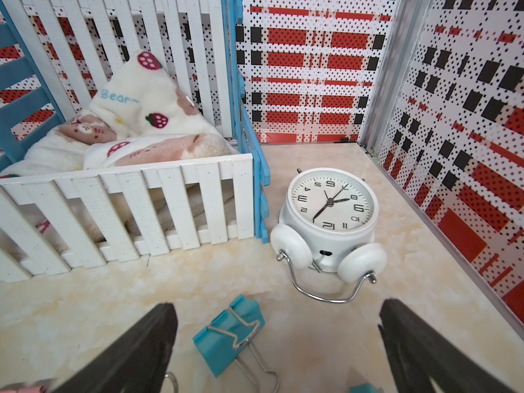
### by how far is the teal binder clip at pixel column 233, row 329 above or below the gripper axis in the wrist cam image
Down: 77 millimetres

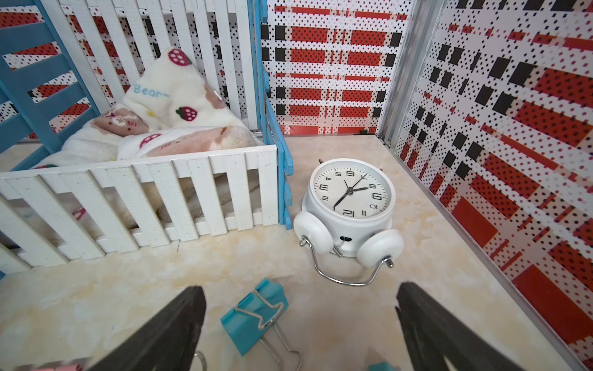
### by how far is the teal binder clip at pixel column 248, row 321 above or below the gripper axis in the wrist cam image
Down: 76 millimetres

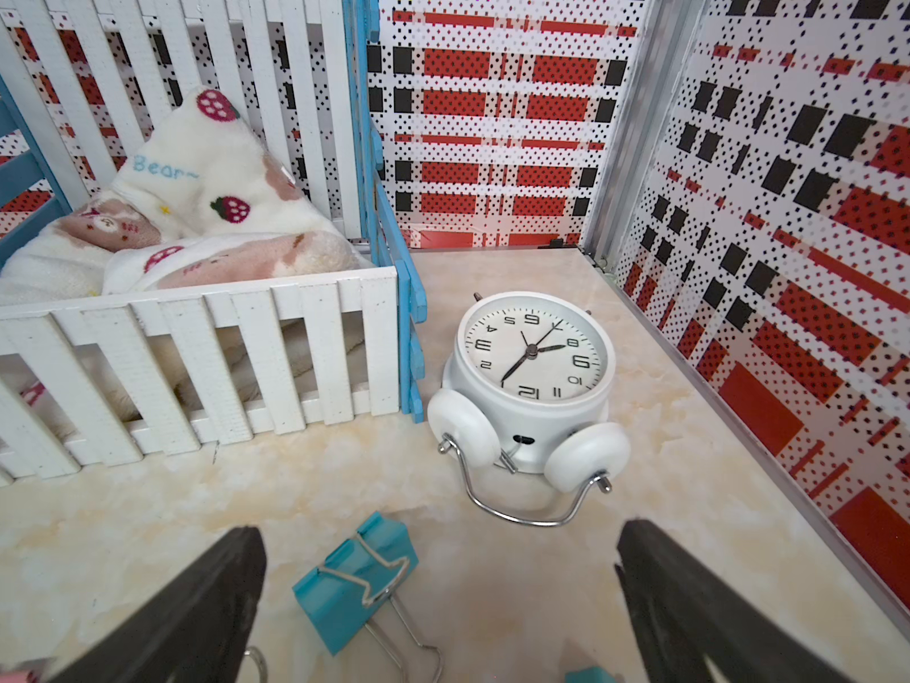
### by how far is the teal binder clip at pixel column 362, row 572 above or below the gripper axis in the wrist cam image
Down: 77 millimetres

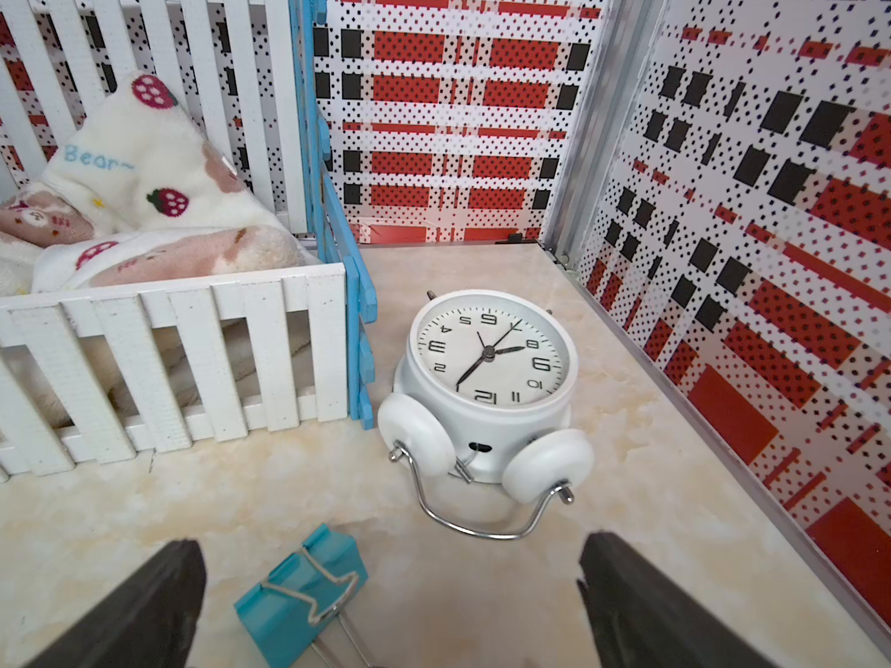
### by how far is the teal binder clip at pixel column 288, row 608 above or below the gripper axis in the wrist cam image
Down: 76 millimetres

